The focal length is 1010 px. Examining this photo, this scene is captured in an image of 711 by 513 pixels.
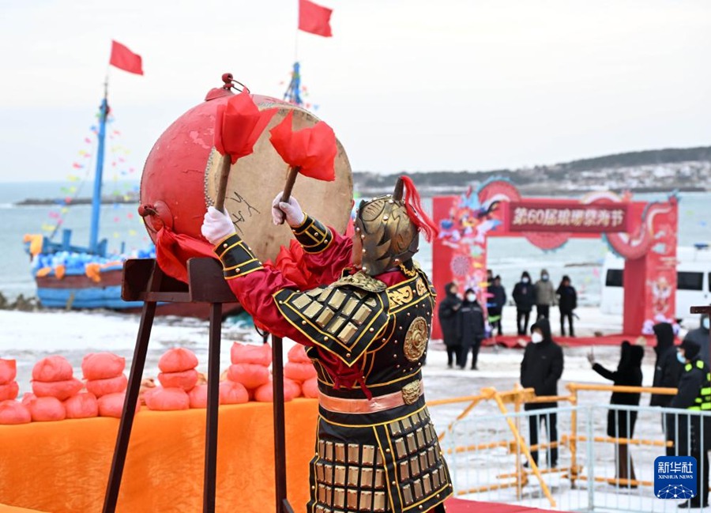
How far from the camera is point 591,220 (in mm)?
19281

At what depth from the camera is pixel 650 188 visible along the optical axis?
251 feet

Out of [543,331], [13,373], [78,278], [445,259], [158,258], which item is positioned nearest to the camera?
[158,258]

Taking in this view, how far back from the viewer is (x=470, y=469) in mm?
8836

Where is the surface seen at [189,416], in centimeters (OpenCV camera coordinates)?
(-87, 83, 526)

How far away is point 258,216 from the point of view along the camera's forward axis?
4.20 metres

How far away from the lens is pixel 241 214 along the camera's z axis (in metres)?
4.14

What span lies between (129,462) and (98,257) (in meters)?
24.2

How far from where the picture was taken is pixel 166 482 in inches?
206

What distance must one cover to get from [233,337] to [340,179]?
725 inches

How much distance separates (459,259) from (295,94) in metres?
8.18

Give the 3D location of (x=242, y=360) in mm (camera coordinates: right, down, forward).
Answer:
(-626, 571, 5562)

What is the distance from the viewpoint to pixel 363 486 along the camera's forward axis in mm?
3654

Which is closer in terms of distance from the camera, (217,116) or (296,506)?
(217,116)

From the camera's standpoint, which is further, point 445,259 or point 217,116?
point 445,259

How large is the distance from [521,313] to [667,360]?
11230 mm

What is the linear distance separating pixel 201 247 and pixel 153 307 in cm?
49

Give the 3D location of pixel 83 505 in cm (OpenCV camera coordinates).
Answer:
(-136, 124, 502)

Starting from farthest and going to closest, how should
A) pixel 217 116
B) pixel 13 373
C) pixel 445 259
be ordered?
pixel 445 259, pixel 13 373, pixel 217 116

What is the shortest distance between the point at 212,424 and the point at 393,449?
0.79 meters

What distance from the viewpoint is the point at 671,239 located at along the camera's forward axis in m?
19.6

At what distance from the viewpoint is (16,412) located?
4.84 metres

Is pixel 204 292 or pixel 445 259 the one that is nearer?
pixel 204 292
